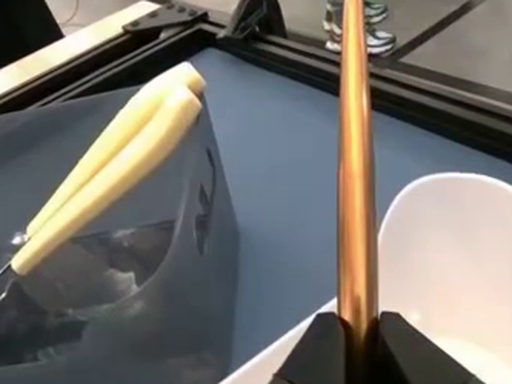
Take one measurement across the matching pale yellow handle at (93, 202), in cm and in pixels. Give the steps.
Actual size ≈ 10.9 cm
Opposite edges: (25, 274), (195, 97)
Apparent size = √((195 - 25)² + (274 - 97)²) = 245 px
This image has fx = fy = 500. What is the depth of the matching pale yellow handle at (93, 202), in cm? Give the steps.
Depth = focal length × actual size / apparent size = 500 × 10.9 / 245 = 22.2 cm
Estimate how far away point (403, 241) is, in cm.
16.8
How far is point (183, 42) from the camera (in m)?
0.441
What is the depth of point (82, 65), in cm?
43.3
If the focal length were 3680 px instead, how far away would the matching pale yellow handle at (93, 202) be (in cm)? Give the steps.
Depth = focal length × actual size / apparent size = 3680 × 10.9 / 245 = 163.7 cm
